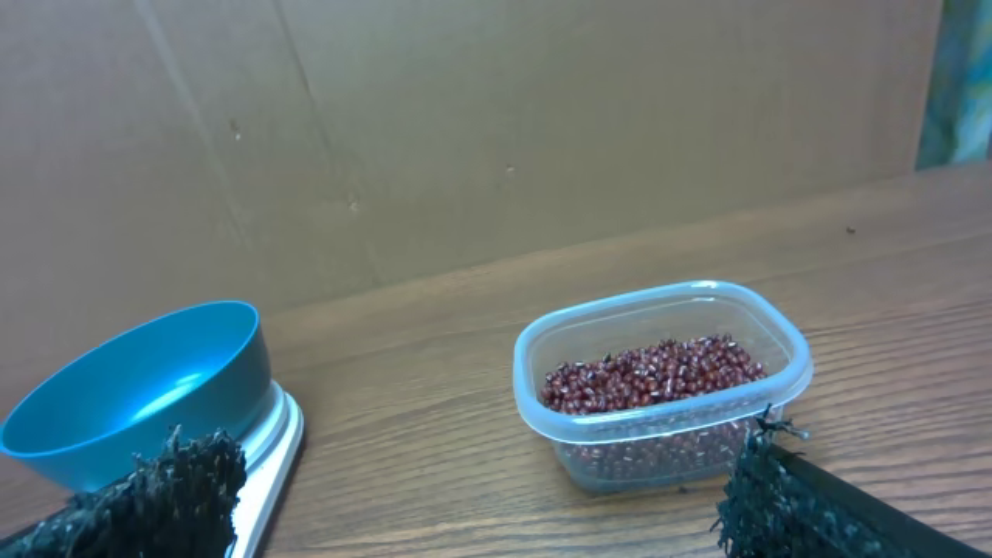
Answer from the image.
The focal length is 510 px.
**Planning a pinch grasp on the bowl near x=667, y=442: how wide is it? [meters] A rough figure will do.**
0.15 meters.

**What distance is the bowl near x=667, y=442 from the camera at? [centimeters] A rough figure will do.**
26 centimeters.

